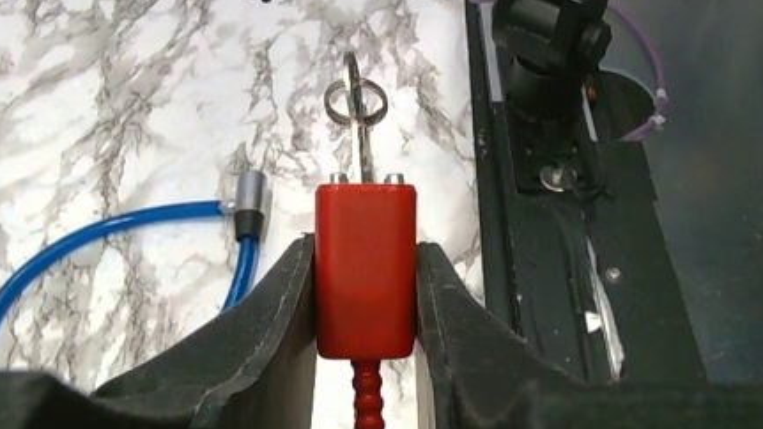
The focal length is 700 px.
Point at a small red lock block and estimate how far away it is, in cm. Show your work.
Pixel: (365, 218)
Edge pixels: (365, 185), (365, 358)
Size in pixels = 358 - 185 = 173 px
Physical size ≈ 3.0 cm
Distance from the camera = focal length · physical size / size in pixels = 700 · 3.0 / 173 = 12.1 cm
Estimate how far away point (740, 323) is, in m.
0.50
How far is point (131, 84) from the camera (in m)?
0.68
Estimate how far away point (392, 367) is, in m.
0.48
